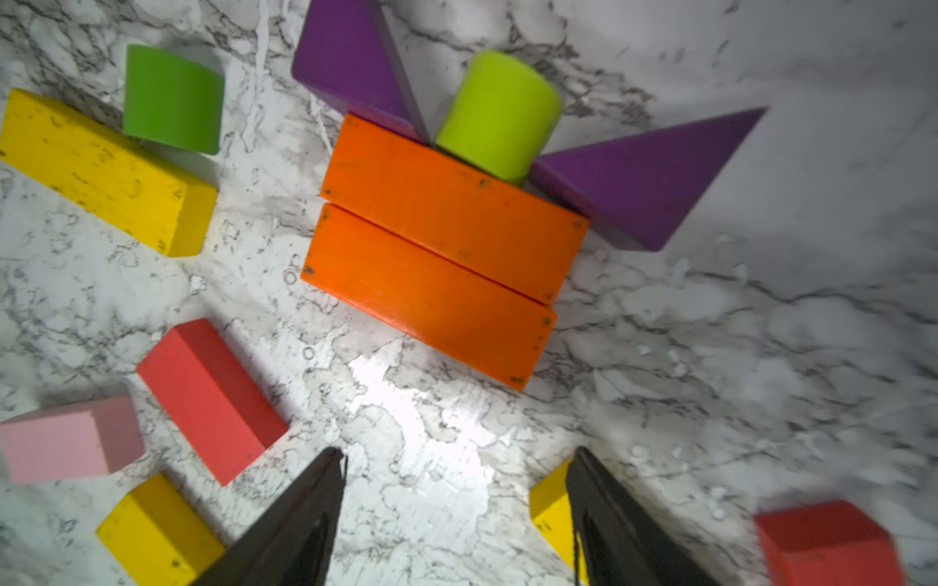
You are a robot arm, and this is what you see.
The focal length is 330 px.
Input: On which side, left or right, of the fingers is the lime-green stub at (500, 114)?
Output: right
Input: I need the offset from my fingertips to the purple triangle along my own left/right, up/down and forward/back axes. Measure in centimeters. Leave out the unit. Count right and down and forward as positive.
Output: (-3.2, -9.9, 4.9)
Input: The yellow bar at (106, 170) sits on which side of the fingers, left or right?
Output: left
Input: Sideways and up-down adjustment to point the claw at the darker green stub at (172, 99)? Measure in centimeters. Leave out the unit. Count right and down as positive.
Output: (-10.9, -9.1)
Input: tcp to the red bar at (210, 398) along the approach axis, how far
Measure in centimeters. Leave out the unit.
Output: 3.7
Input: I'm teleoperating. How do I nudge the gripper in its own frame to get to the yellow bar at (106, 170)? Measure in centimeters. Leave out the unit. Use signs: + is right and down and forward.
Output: (-14.1, -6.8, 7.1)
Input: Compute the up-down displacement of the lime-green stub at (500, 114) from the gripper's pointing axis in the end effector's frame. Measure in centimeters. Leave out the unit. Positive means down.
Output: -8.7
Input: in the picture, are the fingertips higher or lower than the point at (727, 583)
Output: higher
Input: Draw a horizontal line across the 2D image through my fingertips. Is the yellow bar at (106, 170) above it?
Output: yes
